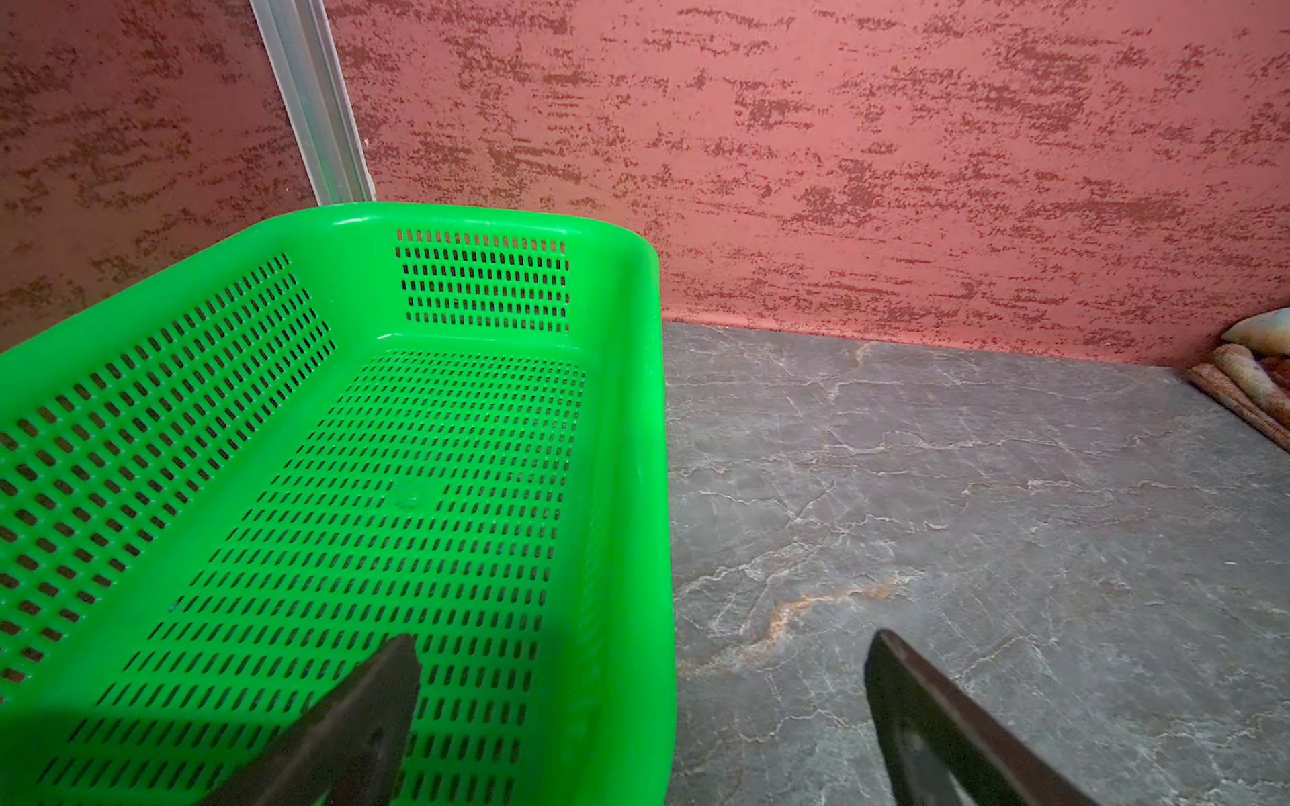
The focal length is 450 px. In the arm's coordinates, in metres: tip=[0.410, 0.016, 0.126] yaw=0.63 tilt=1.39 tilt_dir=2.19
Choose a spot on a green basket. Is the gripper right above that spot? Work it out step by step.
Green basket: pixel (642, 419)
Spot straight below the gripper: (630, 707)
Offset right in the picture ≈ 0.004 m
Offset up in the picture ≈ 0.095 m
Picture right, in the arm's axes = (cos(yaw), sin(yaw)) = (cos(0.63), sin(0.63)) = (0.808, 0.589)
Picture up, in the arm's axes = (-sin(yaw), cos(yaw)) = (-0.589, 0.808)
Move = offset right × picture right + offset up × picture up = 0.004 × (0.808, 0.589) + 0.095 × (-0.589, 0.808) = (-0.053, 0.079) m
New position = tip + move = (0.410, 0.016) + (-0.053, 0.079) = (0.357, 0.095) m
Distance to move = √((-0.053)² + 0.079²) = 0.095 m
Lined up (within 0.02 m)? 0.095 ≥ 0.02, so no
